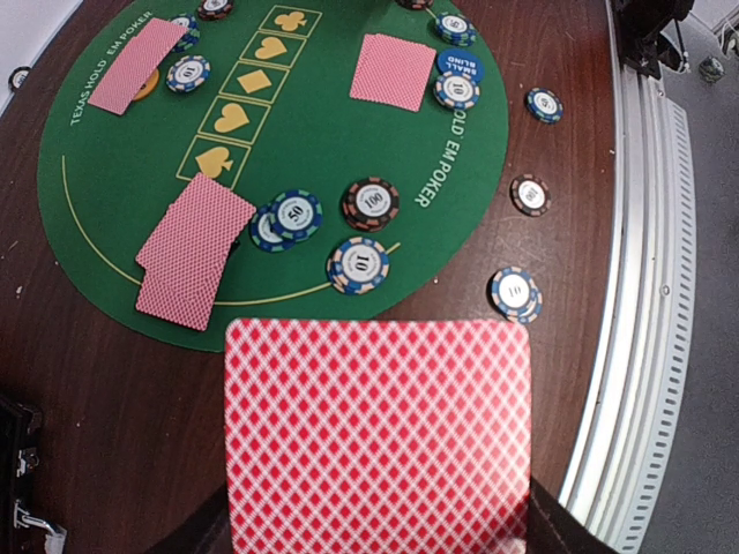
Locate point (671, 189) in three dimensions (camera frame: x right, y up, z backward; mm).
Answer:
(332, 112, -347)

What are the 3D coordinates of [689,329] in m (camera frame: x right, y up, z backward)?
(0.327, -0.043, -0.318)

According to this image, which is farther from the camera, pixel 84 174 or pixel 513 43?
pixel 513 43

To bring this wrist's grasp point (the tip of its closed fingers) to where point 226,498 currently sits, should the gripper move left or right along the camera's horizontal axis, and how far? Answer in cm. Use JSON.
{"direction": "left", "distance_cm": 3.4}

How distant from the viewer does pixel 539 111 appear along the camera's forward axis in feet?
1.105

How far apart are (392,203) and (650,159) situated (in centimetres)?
31.4

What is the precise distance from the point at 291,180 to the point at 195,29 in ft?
0.713

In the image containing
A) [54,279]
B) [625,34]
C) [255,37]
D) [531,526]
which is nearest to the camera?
[531,526]

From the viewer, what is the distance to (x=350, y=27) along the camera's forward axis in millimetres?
336

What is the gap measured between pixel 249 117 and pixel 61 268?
0.718ft

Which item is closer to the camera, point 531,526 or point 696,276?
point 531,526

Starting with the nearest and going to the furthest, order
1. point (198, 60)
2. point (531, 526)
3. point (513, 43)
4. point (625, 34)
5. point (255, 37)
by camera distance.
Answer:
point (531, 526)
point (198, 60)
point (255, 37)
point (513, 43)
point (625, 34)

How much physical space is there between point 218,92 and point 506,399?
1.166ft

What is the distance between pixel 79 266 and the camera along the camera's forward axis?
0.877 feet

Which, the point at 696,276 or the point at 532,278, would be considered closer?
the point at 532,278

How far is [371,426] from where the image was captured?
0.071 meters

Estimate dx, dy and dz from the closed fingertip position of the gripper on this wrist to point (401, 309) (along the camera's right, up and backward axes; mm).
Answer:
(15, 37, -201)

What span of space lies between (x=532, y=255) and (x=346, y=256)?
0.158 metres

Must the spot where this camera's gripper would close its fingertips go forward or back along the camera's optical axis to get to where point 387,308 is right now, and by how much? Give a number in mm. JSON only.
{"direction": "forward", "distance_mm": 199}

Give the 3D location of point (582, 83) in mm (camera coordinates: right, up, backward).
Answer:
(232, 234, -361)

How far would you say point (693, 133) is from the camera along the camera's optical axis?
37.2cm

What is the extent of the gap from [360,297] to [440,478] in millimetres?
223

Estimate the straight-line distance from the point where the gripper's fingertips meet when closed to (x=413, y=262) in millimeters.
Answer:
220

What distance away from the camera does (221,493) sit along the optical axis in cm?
7.2

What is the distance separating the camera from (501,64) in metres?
0.350

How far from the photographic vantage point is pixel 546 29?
372mm

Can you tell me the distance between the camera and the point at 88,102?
292mm
